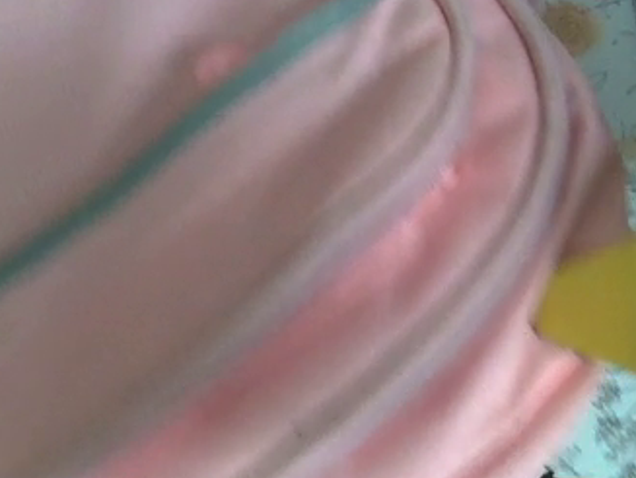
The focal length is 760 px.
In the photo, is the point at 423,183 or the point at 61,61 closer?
the point at 423,183

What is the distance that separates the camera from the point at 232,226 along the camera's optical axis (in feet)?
0.61

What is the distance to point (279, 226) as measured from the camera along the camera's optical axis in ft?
0.60

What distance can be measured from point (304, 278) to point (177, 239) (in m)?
0.04

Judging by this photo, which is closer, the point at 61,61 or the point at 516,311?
the point at 516,311

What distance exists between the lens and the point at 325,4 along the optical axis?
0.20 metres

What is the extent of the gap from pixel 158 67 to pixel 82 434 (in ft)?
0.32

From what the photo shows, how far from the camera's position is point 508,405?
0.18m

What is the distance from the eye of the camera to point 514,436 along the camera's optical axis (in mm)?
182

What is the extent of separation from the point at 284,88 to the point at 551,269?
3.19 inches

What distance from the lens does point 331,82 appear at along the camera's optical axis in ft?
0.64

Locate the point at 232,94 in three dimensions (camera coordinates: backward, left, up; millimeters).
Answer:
(-196, 22, 37)

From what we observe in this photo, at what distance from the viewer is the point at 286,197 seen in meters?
0.19

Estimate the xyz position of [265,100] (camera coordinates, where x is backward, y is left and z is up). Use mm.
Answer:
(-195, 13, 36)

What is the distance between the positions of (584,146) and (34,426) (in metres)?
0.15

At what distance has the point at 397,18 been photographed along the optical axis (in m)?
0.20
